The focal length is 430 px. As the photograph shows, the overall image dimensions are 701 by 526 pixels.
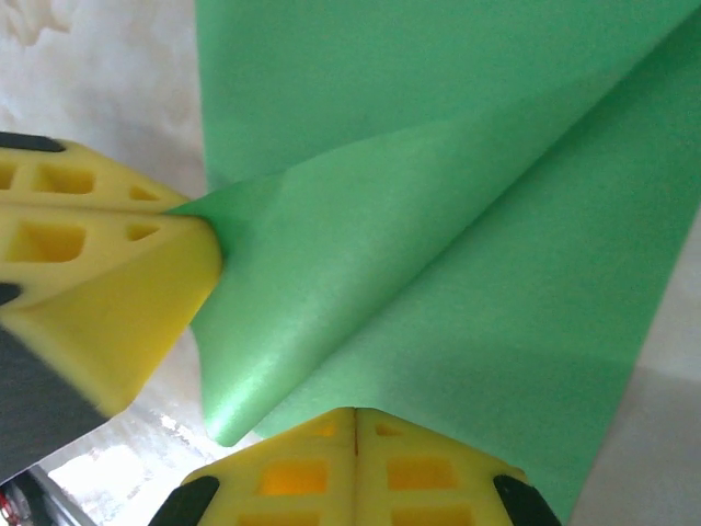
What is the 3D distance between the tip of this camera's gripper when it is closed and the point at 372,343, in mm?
19

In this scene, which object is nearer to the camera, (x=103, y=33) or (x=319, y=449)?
(x=319, y=449)

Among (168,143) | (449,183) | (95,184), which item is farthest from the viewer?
(168,143)

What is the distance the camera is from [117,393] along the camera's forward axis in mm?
82

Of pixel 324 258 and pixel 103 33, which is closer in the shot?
pixel 324 258

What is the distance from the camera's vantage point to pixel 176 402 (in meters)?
0.159

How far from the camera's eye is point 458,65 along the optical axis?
65 mm

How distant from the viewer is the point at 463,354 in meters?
0.083

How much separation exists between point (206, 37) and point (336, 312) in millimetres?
70

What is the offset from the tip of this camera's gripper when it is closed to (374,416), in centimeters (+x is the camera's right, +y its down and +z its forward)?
(0.4, -0.6, -0.9)

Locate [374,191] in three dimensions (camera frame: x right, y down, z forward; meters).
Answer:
(0.004, -0.013, 0.072)

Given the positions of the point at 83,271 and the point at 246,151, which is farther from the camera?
the point at 246,151

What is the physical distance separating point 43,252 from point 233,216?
0.114 ft

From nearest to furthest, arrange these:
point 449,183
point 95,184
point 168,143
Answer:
point 449,183, point 95,184, point 168,143

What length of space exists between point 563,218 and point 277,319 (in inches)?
2.28

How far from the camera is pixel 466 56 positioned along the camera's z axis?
65 millimetres

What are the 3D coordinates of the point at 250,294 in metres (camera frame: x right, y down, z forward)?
(-0.022, 0.006, 0.096)

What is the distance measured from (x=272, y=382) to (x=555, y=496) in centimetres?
6.3

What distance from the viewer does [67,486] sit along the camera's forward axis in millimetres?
286

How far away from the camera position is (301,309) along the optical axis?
0.286ft

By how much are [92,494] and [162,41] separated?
26.8cm

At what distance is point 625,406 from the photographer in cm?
6.8

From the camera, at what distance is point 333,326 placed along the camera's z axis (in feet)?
0.284

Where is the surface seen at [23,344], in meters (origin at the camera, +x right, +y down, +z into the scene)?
(-0.050, 0.012, 0.065)

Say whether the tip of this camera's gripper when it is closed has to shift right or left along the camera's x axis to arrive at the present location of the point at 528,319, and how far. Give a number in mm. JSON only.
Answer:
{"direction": "right", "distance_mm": 30}

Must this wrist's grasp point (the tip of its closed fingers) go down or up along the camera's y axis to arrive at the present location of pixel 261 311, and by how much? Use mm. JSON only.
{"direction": "up", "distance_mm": 26}

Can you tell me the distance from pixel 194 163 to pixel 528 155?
85 millimetres
